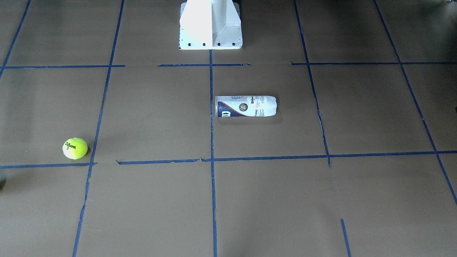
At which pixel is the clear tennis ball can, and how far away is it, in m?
(226, 106), 0.843 m
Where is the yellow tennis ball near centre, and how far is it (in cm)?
(73, 148), 76.7 cm
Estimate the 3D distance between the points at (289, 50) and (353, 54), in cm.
27.5
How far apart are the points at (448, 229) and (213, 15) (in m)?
1.079
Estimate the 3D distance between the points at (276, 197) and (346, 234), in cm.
23.4
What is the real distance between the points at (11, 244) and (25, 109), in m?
0.451
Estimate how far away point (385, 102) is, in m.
0.963
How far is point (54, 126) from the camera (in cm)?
85.5
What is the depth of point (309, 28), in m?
1.105
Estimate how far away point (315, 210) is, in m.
0.780
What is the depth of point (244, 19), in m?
1.100
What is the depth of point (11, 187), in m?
0.769
